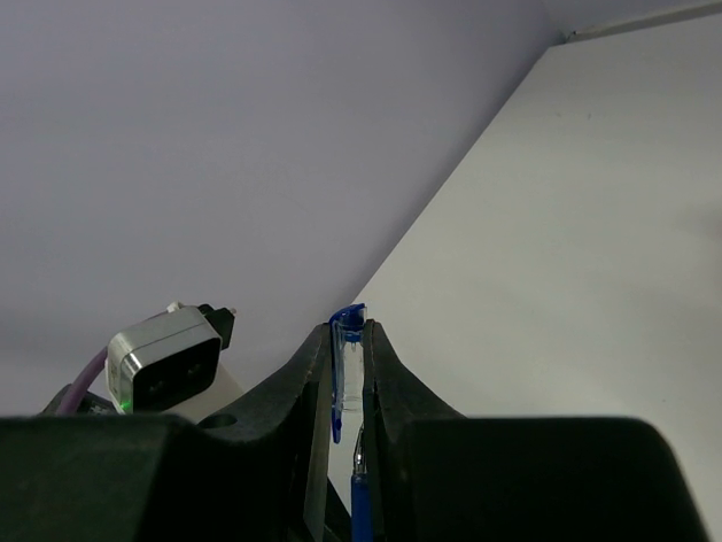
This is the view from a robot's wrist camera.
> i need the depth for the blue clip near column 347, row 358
14.5 centimetres
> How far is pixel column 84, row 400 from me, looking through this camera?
24.9 centimetres
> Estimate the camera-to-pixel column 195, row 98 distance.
56.8 centimetres
